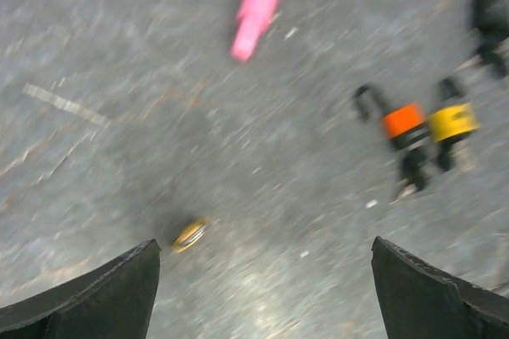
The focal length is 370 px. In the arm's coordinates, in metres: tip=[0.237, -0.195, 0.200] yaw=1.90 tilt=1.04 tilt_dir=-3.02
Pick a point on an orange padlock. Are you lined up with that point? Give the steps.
Orange padlock: pixel (404, 122)
Where the gripper would land, going straight down: (198, 248)
Error right in the image ≈ 0.222 m
Error up in the image ≈ 0.139 m
Image right, in the arm's axes = (cos(yaw), sin(yaw)) = (cos(1.90), sin(1.90)) = (-0.323, 0.946)
Image up, in the arm's axes = (-sin(yaw), cos(yaw)) = (-0.946, -0.323)
Move = error right × image right + error up × image up = 0.222 × (-0.323, 0.946) + 0.139 × (-0.946, -0.323) = (-0.203, 0.165) m
New position = tip + move = (0.237, -0.195) + (-0.203, 0.165) = (0.034, -0.030) m
Distance to move = √((-0.203)² + 0.165²) = 0.262 m
Lined up (within 0.02 m)? 0.262 ≥ 0.02, so no
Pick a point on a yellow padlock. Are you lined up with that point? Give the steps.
Yellow padlock: pixel (452, 123)
Where the gripper would land, going straight down: (198, 248)
Error right in the image ≈ 0.283 m
Error up in the image ≈ 0.142 m
Image right, in the arm's axes = (cos(yaw), sin(yaw)) = (cos(1.90), sin(1.90)) = (-0.323, 0.946)
Image up, in the arm's axes = (-sin(yaw), cos(yaw)) = (-0.946, -0.323)
Move = error right × image right + error up × image up = 0.283 × (-0.323, 0.946) + 0.142 × (-0.946, -0.323) = (-0.226, 0.222) m
New position = tip + move = (0.237, -0.195) + (-0.226, 0.222) = (0.011, 0.027) m
Distance to move = √((-0.226)² + 0.222²) = 0.317 m
Lined up (within 0.02 m)? 0.317 ≥ 0.02, so no
